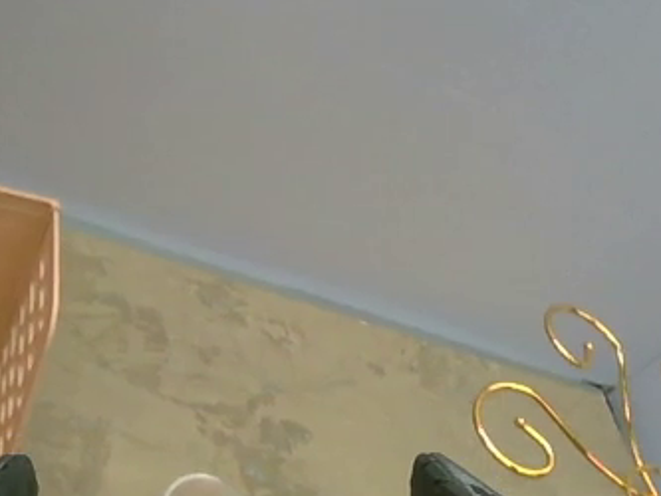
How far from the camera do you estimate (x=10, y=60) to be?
688 mm

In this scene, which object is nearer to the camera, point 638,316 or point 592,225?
point 592,225

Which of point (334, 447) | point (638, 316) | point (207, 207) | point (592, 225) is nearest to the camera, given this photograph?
point (334, 447)

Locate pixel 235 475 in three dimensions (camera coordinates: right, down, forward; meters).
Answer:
(-0.086, 0.205, 0.675)

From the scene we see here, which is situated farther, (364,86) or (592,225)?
(592,225)

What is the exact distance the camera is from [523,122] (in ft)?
2.663

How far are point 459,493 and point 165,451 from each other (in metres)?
0.578

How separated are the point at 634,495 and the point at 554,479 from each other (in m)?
0.520

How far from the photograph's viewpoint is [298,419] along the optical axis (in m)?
0.762

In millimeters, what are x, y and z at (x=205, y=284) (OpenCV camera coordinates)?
(-135, 40, 825)

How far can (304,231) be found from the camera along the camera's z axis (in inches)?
34.43

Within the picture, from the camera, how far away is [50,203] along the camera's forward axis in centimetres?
39.0

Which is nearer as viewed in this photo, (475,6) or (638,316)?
(475,6)

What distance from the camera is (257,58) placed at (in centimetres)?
72.1

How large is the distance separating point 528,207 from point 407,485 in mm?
338

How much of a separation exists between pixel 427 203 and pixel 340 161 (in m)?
0.118

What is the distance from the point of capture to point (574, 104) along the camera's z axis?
31.68 inches

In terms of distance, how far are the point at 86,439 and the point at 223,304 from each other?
241 mm

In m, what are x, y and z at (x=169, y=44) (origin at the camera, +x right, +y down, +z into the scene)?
(-0.144, -0.179, 0.700)

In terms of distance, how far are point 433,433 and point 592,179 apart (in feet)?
1.068

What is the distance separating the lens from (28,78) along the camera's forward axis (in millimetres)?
702

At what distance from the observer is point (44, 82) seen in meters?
0.706

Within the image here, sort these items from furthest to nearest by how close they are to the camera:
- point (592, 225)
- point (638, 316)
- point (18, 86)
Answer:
point (638, 316), point (592, 225), point (18, 86)
